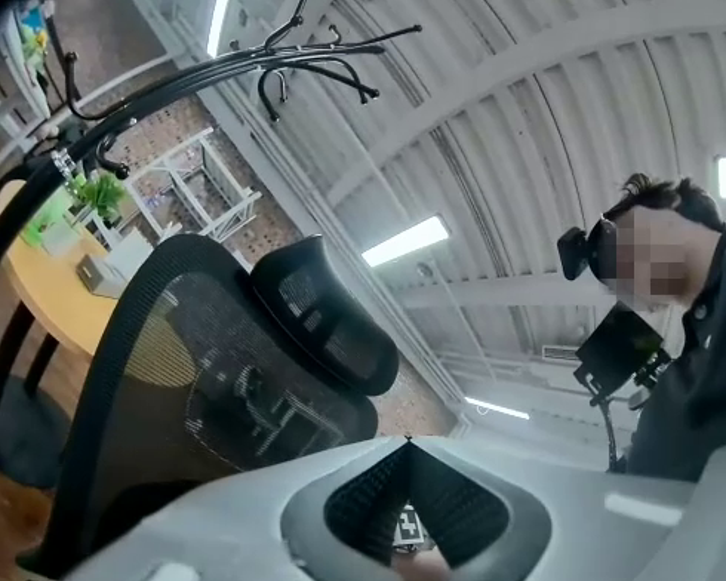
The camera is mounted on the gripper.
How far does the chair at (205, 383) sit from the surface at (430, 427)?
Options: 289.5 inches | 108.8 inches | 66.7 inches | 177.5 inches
177.5 inches

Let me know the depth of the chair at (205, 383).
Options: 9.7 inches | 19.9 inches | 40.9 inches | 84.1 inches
9.7 inches

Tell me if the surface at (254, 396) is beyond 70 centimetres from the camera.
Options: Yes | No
No

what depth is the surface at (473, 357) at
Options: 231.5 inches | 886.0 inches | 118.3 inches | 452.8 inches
118.3 inches

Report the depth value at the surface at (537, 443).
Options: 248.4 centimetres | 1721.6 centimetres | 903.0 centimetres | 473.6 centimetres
248.4 centimetres

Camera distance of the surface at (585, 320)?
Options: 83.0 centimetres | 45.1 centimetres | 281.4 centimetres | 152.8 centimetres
152.8 centimetres

